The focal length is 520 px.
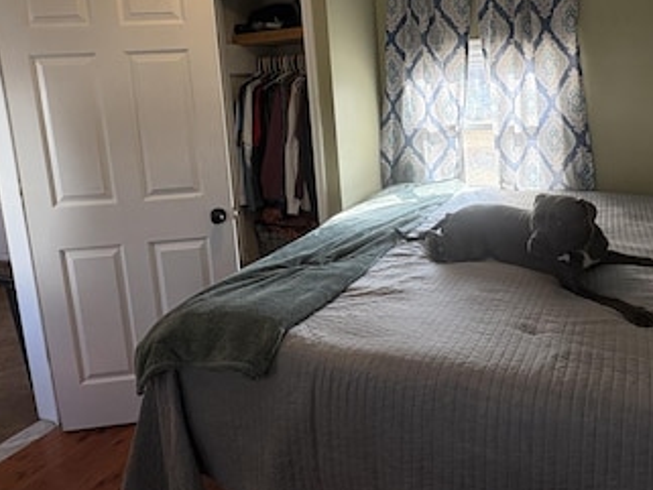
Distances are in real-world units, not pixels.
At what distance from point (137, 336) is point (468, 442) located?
167 cm

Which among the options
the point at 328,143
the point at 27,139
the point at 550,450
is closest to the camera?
the point at 550,450

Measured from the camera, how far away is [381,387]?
4.18ft

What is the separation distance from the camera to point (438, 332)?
1377 mm

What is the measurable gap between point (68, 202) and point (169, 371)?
108cm

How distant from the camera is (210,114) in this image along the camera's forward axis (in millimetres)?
2197

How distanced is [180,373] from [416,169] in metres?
2.13

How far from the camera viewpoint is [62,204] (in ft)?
7.36

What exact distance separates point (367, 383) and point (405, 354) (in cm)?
11

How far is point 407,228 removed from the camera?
89.4 inches

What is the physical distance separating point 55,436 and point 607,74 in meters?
3.22

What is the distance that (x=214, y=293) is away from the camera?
167 centimetres

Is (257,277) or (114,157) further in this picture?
(114,157)

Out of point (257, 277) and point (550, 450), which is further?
point (257, 277)

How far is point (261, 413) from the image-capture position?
1.45 metres

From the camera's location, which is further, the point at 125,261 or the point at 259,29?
the point at 259,29

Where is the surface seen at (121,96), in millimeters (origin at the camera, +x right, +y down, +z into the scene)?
(-818, -621, 2145)

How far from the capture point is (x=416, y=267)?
1860mm

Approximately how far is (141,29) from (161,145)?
473 millimetres

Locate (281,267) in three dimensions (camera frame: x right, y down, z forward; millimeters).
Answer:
(-141, 59, 1868)

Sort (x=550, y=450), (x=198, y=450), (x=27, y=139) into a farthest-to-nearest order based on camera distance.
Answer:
(x=27, y=139) > (x=198, y=450) > (x=550, y=450)

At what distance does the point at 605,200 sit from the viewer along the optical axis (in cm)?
256

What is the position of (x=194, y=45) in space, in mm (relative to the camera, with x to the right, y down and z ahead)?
(-534, -834, 2107)
